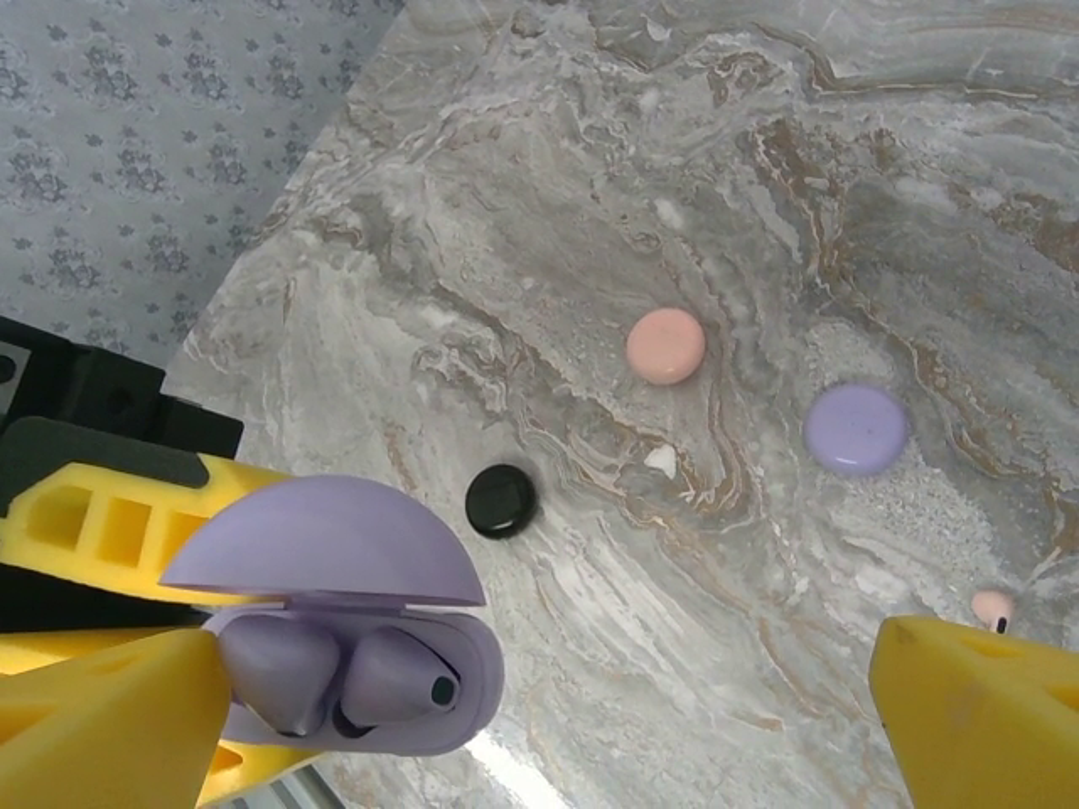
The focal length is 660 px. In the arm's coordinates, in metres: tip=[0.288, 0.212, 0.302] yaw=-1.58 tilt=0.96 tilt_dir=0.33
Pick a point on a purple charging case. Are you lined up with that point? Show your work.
Purple charging case: at (477, 678)
Going straight down, the gripper lands at: (798, 695)
Offset right in the picture: about -0.013 m
Offset up in the picture: about -0.002 m
Picture right, in the arm's axes = (cos(yaw), sin(yaw)) = (cos(-1.58), sin(-1.58)) = (-0.009, -1.000)
Picture up, in the arm's axes = (-sin(yaw), cos(yaw)) = (1.000, -0.009)
Move = offset right * picture right + offset up * picture up = -0.013 * (-0.009, -1.000) + (-0.002) * (1.000, -0.009) = (-0.002, 0.013) m
Goal = tip + move = (0.288, 0.212) + (-0.002, 0.013) = (0.286, 0.225) m
Distance to move = sqrt((-0.002)^2 + 0.013^2) = 0.013 m
Lined up (within 0.02 m)? 0.013 < 0.02, so yes
